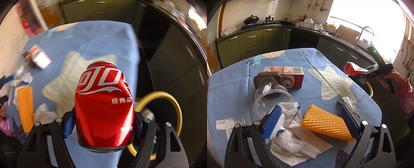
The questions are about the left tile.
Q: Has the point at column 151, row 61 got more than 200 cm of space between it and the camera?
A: no
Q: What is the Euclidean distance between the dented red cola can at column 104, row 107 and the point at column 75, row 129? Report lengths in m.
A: 0.117 m
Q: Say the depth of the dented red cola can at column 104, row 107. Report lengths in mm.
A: 75 mm
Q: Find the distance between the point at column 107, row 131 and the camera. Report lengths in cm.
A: 6.4 cm
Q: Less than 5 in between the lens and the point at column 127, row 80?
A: no
